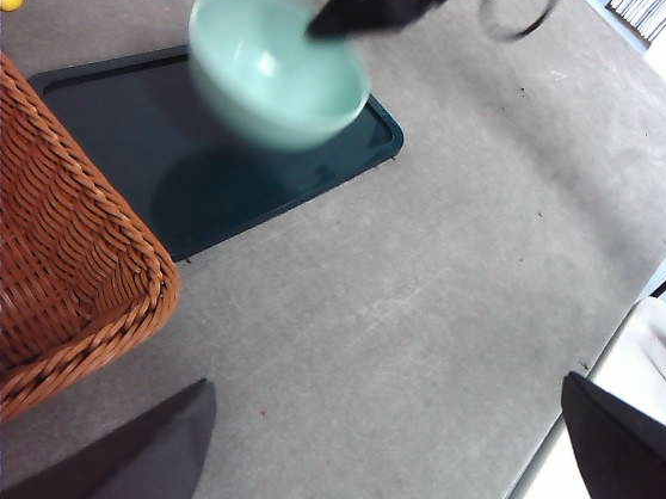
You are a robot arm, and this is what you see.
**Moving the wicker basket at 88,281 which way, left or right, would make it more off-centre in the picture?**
Left.

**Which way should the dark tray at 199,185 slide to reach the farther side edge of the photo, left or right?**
Right.

